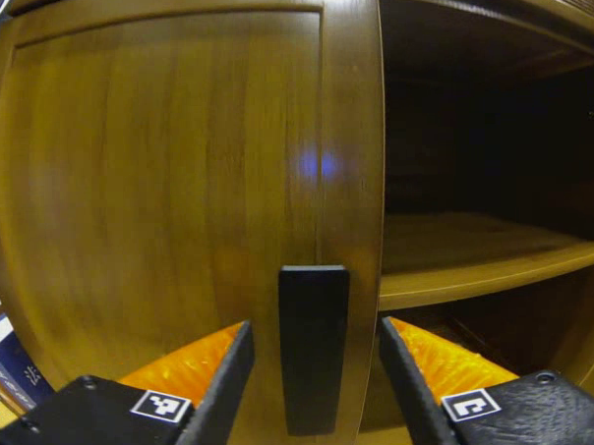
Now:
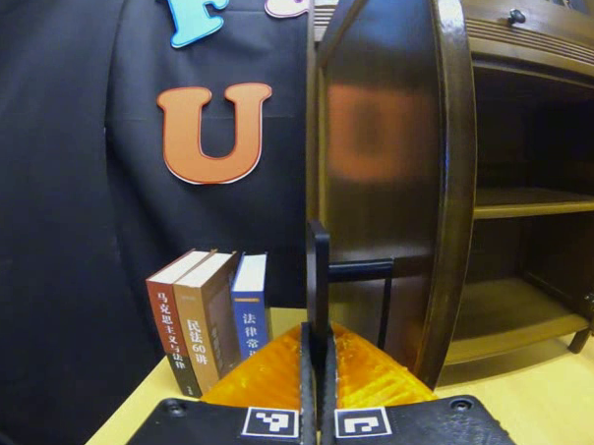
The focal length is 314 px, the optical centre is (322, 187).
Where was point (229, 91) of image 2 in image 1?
hidden
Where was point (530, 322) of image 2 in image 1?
hidden
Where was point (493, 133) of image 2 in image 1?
[400, 130]
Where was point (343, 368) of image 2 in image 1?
on the gripper
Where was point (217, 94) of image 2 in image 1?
hidden
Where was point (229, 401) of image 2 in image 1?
on the gripper
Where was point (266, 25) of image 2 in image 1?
hidden
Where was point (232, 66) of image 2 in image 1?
hidden
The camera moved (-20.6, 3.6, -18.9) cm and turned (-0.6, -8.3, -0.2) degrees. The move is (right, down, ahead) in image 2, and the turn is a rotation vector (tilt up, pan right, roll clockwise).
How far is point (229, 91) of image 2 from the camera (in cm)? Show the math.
Same point in image 1: hidden, so can't triangulate
Depth by eye ≈ 75.2 cm
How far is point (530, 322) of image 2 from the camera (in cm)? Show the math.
Same point in image 1: hidden, so can't triangulate
Depth by eye ≈ 45.0 cm
